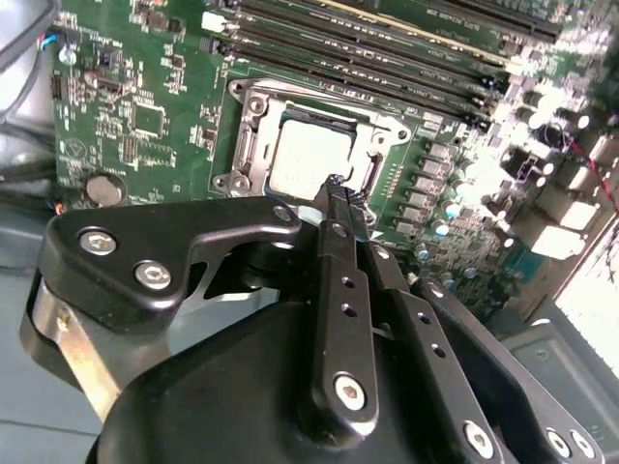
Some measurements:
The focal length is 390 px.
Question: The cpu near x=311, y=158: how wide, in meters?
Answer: Something like 0.042 meters.

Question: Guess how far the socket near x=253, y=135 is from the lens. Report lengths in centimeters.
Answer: About 21.1 centimeters from the camera.

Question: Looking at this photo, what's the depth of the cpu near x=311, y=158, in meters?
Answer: Somewhere near 0.215 meters.

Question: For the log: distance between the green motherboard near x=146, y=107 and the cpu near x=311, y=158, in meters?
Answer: Straight line: 0.095 meters.

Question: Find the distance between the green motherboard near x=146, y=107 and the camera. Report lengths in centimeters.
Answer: 20.9 centimeters.

